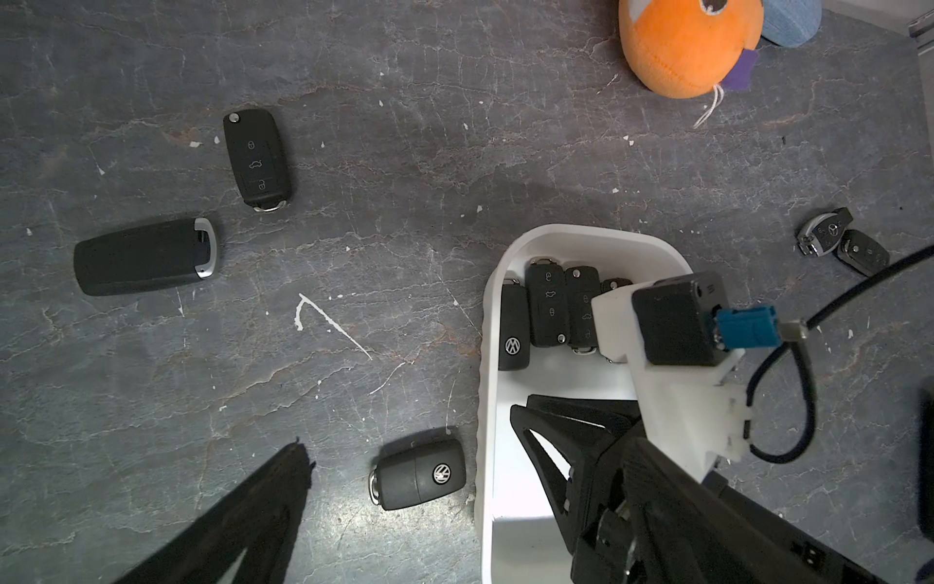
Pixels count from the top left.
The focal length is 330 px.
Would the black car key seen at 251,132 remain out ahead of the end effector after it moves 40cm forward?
no
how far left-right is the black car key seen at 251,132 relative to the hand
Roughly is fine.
left: 15cm
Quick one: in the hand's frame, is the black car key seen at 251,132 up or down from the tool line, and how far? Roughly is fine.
up: 7cm
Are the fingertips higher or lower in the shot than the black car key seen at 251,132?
lower
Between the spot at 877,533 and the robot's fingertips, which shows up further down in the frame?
the spot at 877,533
